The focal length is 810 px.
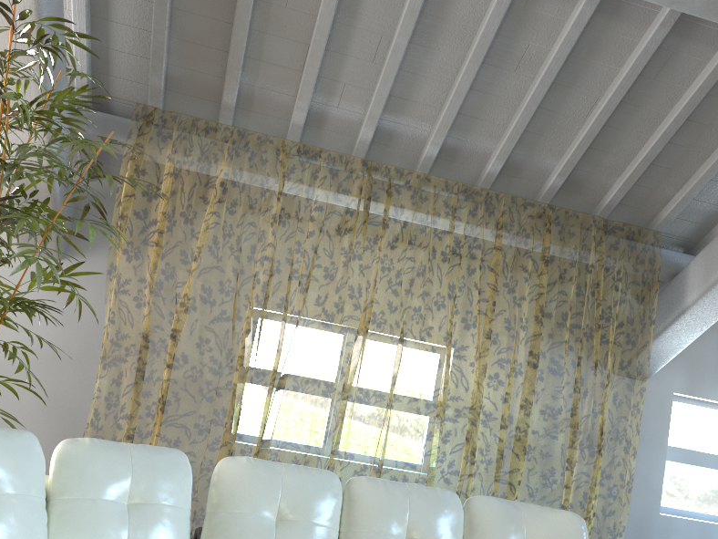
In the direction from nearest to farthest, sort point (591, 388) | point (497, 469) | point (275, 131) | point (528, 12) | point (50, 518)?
point (50, 518) → point (528, 12) → point (275, 131) → point (591, 388) → point (497, 469)

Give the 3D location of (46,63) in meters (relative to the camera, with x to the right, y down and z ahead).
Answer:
(-1.37, -0.90, 3.62)

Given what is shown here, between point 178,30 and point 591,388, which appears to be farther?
point 591,388

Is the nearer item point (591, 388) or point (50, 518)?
point (50, 518)

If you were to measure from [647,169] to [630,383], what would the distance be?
6298mm

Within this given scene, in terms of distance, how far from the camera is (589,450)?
10003 millimetres

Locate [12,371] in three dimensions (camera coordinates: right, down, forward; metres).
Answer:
(-2.25, 0.66, 5.36)

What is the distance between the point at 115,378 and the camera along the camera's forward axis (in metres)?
10.7

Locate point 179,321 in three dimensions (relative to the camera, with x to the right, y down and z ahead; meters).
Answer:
(-3.47, 1.00, 15.80)

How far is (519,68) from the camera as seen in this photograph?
180 inches

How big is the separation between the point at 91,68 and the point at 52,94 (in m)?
1.07

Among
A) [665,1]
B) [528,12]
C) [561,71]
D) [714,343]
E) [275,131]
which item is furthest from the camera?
[714,343]

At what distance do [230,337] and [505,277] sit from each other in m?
3.79

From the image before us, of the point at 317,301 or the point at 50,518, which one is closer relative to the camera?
the point at 50,518

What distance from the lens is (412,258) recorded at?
11084 millimetres

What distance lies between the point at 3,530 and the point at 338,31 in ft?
10.1

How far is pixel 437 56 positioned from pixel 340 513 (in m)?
2.68

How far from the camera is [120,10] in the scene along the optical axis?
4503mm

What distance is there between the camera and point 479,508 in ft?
10.1

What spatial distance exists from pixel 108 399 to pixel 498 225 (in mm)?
7942

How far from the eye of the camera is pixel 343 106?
16.1ft

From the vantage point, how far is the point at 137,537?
2643 mm

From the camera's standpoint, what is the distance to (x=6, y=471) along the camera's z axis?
2.46m
